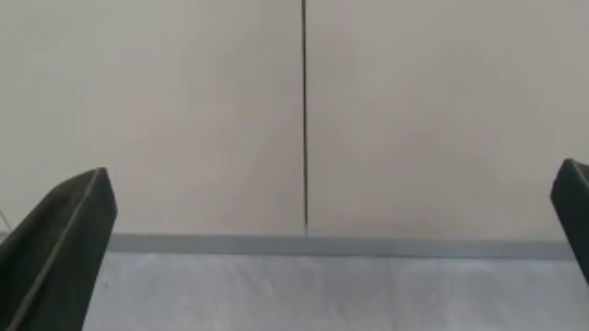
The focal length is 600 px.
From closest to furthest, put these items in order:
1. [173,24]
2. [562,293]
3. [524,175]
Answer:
[173,24], [524,175], [562,293]

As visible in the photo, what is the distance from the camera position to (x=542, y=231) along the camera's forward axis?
29.10 inches

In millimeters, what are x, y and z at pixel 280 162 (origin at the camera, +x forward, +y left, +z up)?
(666, 15, 3)

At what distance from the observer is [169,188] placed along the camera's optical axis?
694 millimetres

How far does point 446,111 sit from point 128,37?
12.52 inches

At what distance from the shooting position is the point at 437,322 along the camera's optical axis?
780 millimetres

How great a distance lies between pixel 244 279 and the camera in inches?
32.37

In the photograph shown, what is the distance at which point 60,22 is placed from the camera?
54.2cm

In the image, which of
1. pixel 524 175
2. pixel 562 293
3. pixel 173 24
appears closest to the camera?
pixel 173 24

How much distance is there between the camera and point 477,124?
0.622 metres

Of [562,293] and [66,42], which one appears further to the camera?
[562,293]

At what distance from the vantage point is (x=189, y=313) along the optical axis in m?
0.780

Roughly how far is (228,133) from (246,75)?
79 millimetres

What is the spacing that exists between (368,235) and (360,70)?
25.2cm

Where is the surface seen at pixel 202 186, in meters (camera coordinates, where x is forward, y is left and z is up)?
(0.692, 0.107, -0.025)

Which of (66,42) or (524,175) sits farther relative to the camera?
(524,175)

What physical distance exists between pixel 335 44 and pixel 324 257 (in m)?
0.383

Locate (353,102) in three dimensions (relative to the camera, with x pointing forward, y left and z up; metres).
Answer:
(0.605, -0.059, 0.062)

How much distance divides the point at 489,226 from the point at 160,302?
17.32 inches

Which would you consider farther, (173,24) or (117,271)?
(117,271)

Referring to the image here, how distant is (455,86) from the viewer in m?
0.589

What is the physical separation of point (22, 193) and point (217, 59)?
30.8 centimetres

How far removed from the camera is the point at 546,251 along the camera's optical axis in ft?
2.752
